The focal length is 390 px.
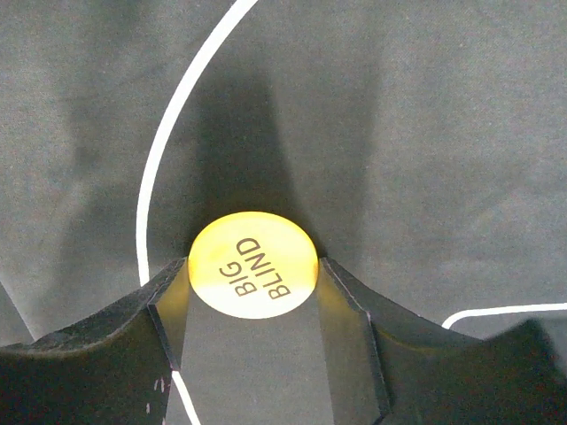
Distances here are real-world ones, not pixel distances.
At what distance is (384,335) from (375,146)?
0.070 m

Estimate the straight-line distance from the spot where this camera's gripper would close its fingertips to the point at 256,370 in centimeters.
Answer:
6.4

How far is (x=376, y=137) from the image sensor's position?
12.6cm

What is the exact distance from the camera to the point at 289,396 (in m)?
0.190

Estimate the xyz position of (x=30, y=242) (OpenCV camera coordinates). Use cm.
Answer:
(-10.3, 1.2, 15.0)

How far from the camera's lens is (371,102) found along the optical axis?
4.77 inches

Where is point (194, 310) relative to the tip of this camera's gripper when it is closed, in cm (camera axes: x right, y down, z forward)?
(-2.8, 2.2, 1.6)

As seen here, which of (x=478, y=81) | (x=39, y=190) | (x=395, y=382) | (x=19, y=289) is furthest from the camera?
(x=19, y=289)

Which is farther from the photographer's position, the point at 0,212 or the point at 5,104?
the point at 0,212

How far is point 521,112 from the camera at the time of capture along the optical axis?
12.2 cm

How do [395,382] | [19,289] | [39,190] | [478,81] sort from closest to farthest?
[395,382]
[478,81]
[39,190]
[19,289]

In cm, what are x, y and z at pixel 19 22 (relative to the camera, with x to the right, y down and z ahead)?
(-8.0, -5.8, 11.1)

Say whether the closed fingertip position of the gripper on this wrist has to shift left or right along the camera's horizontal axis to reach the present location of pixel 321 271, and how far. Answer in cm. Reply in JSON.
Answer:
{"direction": "right", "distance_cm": 2.4}

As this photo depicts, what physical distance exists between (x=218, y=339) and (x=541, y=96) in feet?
0.495

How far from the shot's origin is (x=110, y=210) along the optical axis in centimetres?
14.1

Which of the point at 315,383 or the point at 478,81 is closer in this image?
the point at 478,81

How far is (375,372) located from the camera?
0.241 ft

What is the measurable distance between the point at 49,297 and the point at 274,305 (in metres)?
0.101

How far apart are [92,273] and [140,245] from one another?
0.027m

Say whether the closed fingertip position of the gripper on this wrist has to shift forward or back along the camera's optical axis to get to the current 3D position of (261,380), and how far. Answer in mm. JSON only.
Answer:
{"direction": "forward", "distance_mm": 36}

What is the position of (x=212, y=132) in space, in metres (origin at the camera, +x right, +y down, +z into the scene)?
(-0.024, -0.027, 0.126)

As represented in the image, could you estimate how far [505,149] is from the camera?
5.01 inches

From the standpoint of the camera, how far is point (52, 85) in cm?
12.0

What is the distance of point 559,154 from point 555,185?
0.011 m

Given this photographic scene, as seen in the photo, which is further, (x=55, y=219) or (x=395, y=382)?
(x=55, y=219)

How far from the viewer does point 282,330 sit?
6.63 inches

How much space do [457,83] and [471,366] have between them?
0.097m
